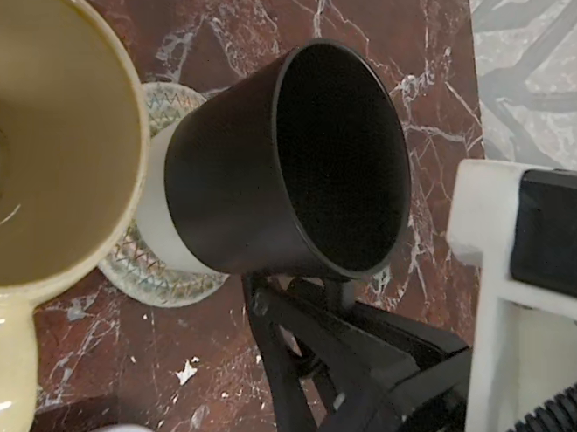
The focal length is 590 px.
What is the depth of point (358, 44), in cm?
46.3
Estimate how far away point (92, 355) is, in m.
0.264
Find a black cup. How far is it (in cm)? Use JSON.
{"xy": [252, 212], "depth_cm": 21.7}
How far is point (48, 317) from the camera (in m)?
0.252
